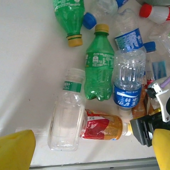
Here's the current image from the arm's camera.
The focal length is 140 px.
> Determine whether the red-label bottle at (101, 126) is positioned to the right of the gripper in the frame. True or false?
true
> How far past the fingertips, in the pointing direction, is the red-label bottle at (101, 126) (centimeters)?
about 15.3cm
